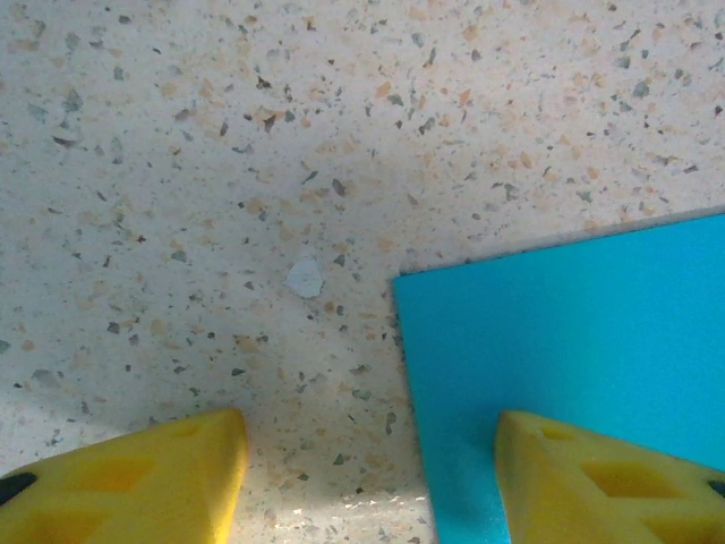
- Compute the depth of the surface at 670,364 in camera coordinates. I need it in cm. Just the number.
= 10.1
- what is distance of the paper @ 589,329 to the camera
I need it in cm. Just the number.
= 9.9
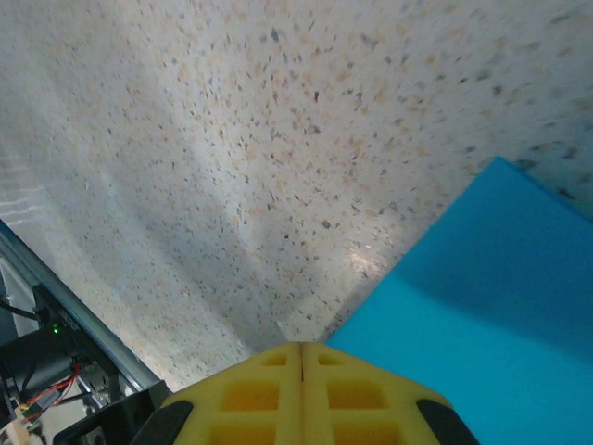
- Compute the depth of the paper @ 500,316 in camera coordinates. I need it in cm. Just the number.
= 10.3
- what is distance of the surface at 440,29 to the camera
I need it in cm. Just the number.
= 10.1
